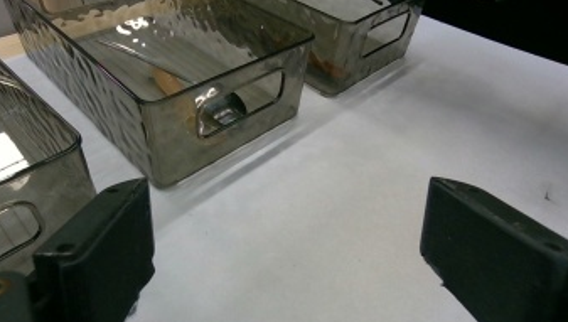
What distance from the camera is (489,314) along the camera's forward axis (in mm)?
78

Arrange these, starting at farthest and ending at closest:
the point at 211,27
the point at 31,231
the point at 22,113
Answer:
the point at 211,27, the point at 22,113, the point at 31,231

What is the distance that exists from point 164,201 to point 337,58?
0.198 meters

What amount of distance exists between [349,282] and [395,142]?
14.8cm

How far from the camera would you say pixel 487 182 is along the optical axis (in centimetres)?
30.3

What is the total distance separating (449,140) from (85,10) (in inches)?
15.62

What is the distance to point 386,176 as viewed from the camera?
0.963 ft

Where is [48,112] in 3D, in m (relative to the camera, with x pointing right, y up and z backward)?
(-0.128, 0.027, -0.189)

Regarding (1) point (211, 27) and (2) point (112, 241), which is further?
(1) point (211, 27)

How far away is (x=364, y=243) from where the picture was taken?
243 millimetres

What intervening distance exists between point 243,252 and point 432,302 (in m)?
0.116

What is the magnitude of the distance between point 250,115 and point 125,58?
182mm

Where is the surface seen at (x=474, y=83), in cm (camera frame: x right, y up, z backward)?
(20.8, 8.5, -41.7)

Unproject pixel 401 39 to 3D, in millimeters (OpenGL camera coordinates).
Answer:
(128, 132, -411)

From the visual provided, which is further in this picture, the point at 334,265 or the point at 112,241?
the point at 334,265

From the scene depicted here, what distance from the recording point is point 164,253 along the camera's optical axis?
0.717 ft

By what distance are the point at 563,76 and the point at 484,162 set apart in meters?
0.228

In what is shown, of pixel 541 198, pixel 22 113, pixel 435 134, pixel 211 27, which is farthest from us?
pixel 211 27

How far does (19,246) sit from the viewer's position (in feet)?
0.576

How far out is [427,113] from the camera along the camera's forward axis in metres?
0.365

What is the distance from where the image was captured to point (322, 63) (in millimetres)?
346

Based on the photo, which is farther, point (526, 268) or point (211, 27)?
point (211, 27)

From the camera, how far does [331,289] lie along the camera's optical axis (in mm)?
216
